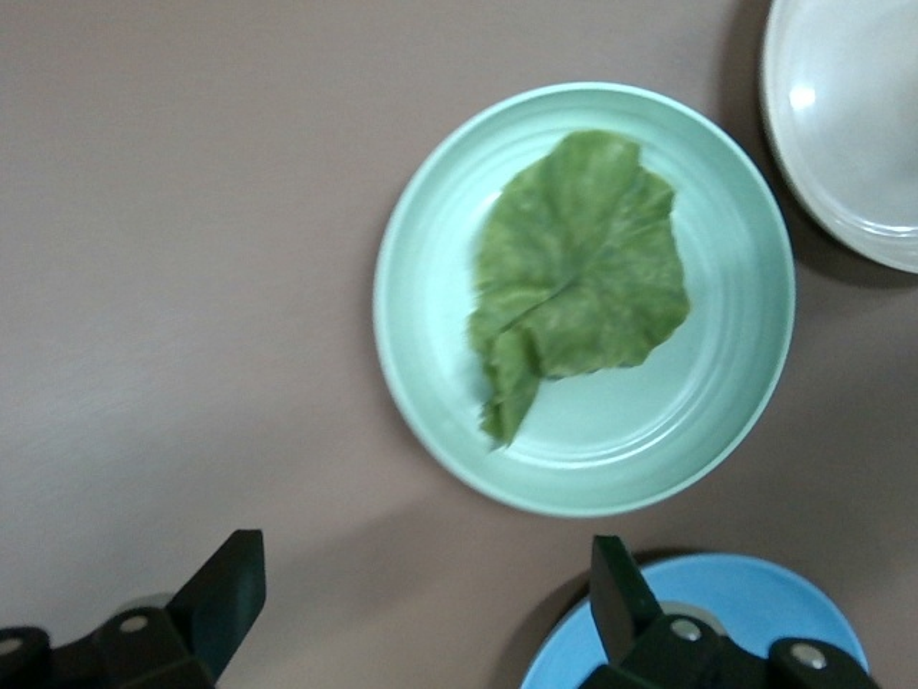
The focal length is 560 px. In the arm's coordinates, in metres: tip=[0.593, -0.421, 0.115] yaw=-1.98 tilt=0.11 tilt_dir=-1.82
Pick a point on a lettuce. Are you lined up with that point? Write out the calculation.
Lettuce: at (575, 277)
Going straight down, the gripper lands at: (418, 459)
Error right in the picture ≈ 0.078 m
Error up in the picture ≈ 0.088 m
Picture right, in the arm's axes = (cos(yaw), sin(yaw)) = (cos(-1.98), sin(-1.98)) = (-0.398, -0.917)
Picture up, in the arm's axes = (-sin(yaw), cos(yaw)) = (0.917, -0.398)
Move = error right × picture right + error up × picture up = 0.078 × (-0.398, -0.917) + 0.088 × (0.917, -0.398) = (0.050, -0.107) m
New position = tip + move = (0.593, -0.421) + (0.050, -0.107) = (0.643, -0.528) m
Distance to move = √(0.050² + (-0.107)²) = 0.118 m
Lined up (within 0.02 m)? 0.118 ≥ 0.02, so no
